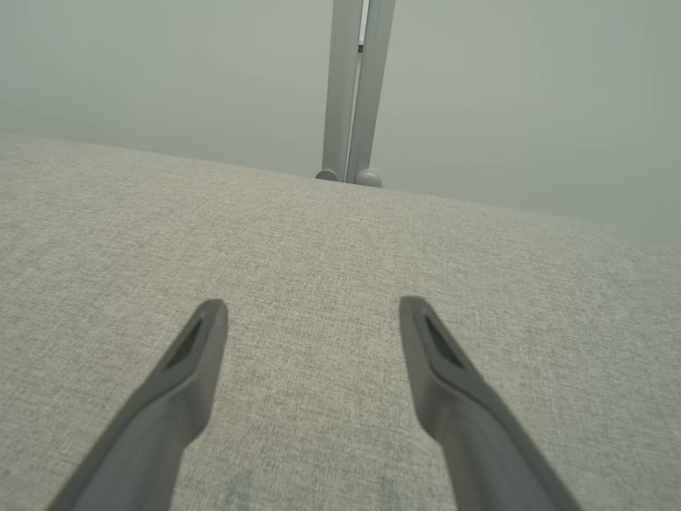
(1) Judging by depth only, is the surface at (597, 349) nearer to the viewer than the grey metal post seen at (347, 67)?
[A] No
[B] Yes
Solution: B
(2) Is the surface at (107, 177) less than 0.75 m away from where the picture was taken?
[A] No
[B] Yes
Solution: B
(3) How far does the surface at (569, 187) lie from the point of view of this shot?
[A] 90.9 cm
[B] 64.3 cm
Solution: B
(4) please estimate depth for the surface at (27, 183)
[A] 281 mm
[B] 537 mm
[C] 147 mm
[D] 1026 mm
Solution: A
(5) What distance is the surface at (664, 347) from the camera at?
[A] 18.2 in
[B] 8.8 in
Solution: B
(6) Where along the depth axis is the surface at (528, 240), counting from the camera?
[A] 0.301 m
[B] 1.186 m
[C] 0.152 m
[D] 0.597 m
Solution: A
